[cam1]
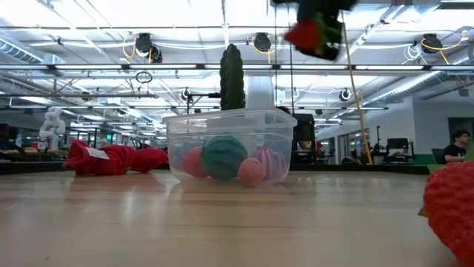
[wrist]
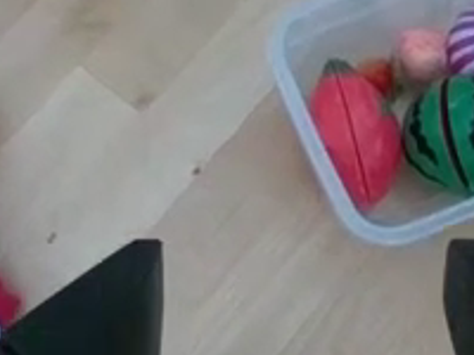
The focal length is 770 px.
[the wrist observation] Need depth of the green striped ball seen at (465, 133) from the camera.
0.364m.
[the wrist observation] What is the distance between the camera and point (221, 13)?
0.444m.
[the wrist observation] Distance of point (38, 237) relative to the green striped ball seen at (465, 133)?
0.226m.
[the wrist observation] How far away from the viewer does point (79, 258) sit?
0.409m.
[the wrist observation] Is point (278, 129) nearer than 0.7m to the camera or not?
Yes.
